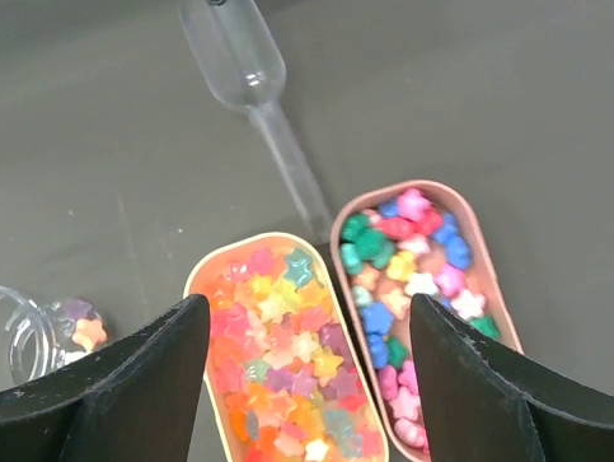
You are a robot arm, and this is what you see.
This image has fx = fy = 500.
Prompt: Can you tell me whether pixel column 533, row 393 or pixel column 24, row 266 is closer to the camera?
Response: Pixel column 533, row 393

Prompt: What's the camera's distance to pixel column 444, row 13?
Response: Roughly 427 millimeters

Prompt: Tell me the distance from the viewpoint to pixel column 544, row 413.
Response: Roughly 65 millimeters

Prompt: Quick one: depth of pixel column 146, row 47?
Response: Roughly 437 millimeters

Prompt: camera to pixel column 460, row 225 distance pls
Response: Roughly 363 millimeters

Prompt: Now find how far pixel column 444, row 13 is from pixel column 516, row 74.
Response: Roughly 82 millimeters

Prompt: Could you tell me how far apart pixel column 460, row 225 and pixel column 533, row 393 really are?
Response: Roughly 299 millimeters

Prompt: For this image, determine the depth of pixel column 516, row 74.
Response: Roughly 411 millimeters

